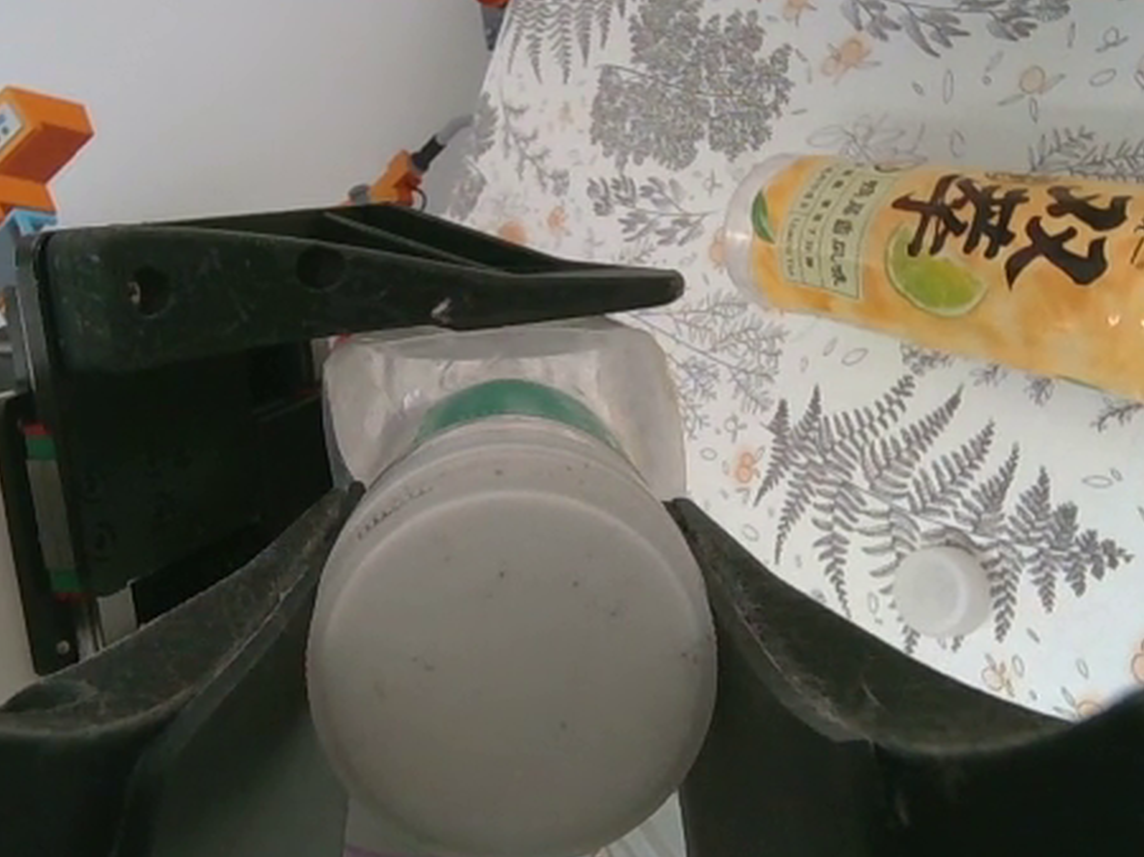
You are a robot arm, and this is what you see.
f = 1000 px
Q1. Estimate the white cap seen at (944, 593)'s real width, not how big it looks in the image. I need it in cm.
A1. 3.6 centimetres.

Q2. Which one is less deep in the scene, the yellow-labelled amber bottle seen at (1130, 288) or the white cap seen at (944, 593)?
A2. The yellow-labelled amber bottle.

